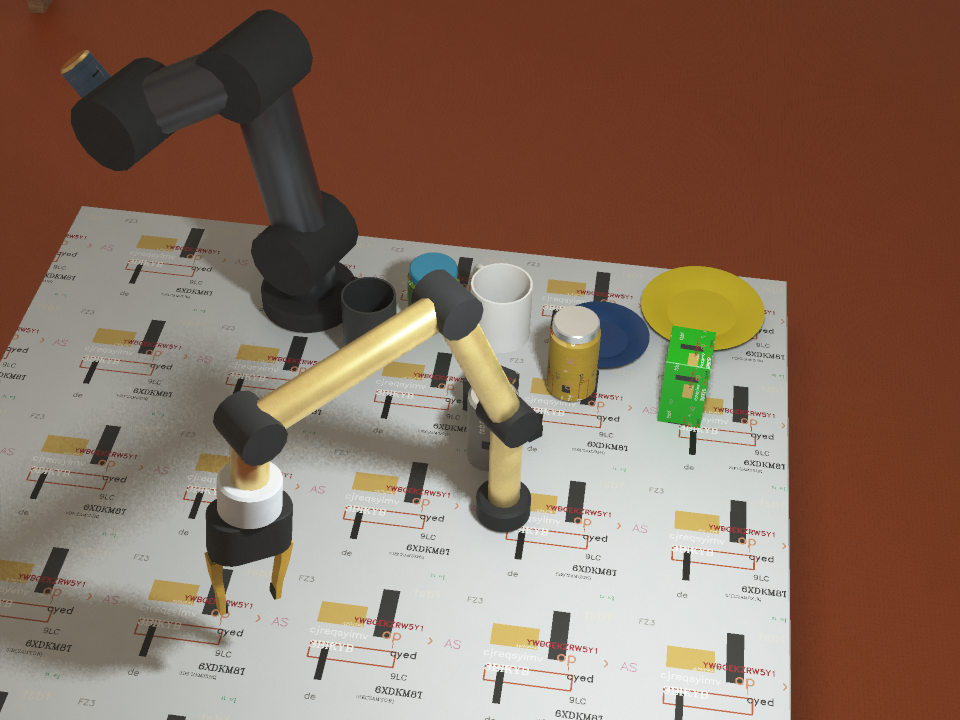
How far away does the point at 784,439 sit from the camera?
2056 mm

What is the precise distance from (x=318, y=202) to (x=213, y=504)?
608 millimetres

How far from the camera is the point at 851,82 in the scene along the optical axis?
4084mm

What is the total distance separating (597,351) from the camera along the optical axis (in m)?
2.048

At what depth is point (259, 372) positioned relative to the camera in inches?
83.73

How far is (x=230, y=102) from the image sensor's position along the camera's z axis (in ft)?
6.411

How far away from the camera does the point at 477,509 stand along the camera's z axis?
6.334 ft

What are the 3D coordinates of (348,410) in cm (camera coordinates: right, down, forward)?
(-18.4, 7.1, 207.8)

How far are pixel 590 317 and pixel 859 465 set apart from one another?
126.5cm

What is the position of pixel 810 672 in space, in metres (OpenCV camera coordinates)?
(0.607, 0.574, 2.730)

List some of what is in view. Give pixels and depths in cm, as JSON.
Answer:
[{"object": "plate", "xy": [703, 304], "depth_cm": 224.2}, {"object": "box", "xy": [686, 376], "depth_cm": 200.3}]

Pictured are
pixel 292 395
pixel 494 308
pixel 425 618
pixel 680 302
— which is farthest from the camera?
pixel 680 302

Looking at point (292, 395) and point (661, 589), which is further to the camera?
point (661, 589)

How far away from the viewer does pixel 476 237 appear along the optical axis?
3585mm

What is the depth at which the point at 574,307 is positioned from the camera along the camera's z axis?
2048 mm

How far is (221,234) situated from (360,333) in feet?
1.240

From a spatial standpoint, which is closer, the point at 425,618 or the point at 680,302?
the point at 425,618

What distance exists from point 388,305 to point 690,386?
0.433 metres
